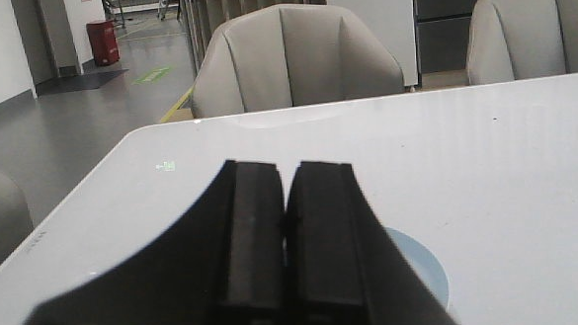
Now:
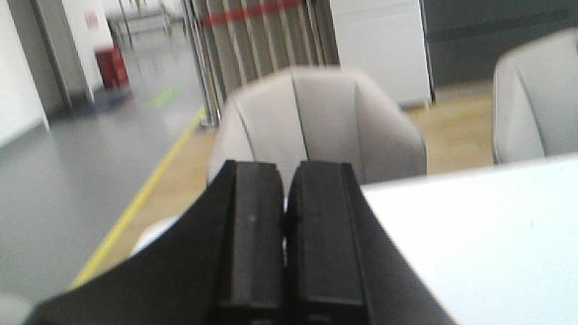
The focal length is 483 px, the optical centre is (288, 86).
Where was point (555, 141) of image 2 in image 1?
[527, 72]
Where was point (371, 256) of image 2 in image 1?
on the gripper
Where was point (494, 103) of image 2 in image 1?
[471, 37]
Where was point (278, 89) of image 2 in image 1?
[265, 19]
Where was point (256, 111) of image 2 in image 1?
[243, 38]
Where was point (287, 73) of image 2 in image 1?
[274, 6]
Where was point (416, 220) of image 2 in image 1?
[387, 117]
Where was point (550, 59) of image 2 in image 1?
out of view
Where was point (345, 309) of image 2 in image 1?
on the gripper
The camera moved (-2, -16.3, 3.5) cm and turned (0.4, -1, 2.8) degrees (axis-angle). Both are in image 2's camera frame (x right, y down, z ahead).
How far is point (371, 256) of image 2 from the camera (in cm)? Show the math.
Match in image 1: it moves with the camera, so can't triangulate
Estimated depth ~ 8.3 cm
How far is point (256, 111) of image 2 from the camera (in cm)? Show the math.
Match in image 1: (243, 38)
Lens distortion: small
With the camera's turn undone = (243, 38) rotated by (-0.4, 1, -2.8) degrees = (249, 44)
Shift in y = 44 - 111 = -67 px
Pixels from centre = 44 - 86 = -42 px
Depth = (focal length * move down - pixels from centre * move ahead) / shift = (483 * (-16.3) - (-42) * 3.5) / (-67) = (-7872.9 - (-147)) / (-67) = -7725.9 / (-67) = 115.3 cm
